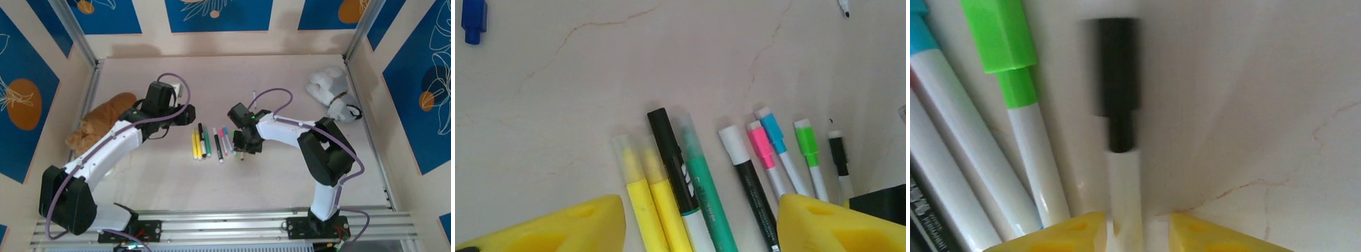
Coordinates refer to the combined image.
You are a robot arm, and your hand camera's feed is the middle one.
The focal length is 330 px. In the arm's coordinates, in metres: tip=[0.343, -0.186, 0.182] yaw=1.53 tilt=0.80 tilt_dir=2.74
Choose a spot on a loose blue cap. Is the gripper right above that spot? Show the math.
Loose blue cap: at (473, 17)
Spot straight below the gripper: (628, 196)
Error right in the picture ≈ -0.114 m
Error up in the picture ≈ 0.121 m
Picture right, in the arm's axes = (cos(yaw), sin(yaw)) = (cos(1.53), sin(1.53)) = (0.041, 0.999)
Picture up, in the arm's axes = (-sin(yaw), cos(yaw)) = (-0.999, 0.041)
Move = error right × picture right + error up × picture up = -0.114 × (0.041, 0.999) + 0.121 × (-0.999, 0.041) = (-0.126, -0.109) m
Goal = tip + move = (0.343, -0.186) + (-0.126, -0.109) = (0.217, -0.295) m
Distance to move = √((-0.126)² + (-0.109)²) = 0.167 m
Lined up (within 0.02 m)? 0.167 ≥ 0.02, so no
